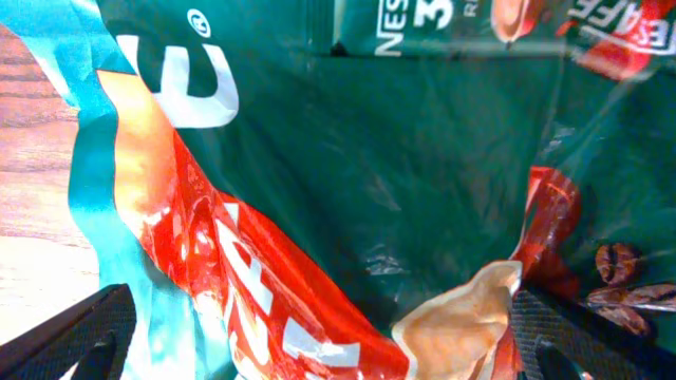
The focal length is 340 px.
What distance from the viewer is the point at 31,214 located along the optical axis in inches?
5.71

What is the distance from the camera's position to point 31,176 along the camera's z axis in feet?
0.45

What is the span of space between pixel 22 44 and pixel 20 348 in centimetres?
11.0

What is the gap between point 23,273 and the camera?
159 mm

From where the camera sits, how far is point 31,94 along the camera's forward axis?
0.408ft

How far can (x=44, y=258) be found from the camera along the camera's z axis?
0.15 m

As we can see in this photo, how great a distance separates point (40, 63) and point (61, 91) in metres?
0.01

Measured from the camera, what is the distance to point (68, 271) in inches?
6.09

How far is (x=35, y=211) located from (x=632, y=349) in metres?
0.20

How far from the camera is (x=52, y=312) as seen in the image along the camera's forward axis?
0.544ft

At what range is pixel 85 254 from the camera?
0.15 m

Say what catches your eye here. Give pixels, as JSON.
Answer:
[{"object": "coffee bag", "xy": [401, 212]}]

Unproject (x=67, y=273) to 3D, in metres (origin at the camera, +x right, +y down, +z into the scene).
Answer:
(-0.123, 0.039, 0.155)

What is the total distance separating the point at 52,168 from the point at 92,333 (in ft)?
0.31

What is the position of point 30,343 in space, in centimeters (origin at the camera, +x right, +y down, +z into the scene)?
(-5.5, 2.8, 6.2)
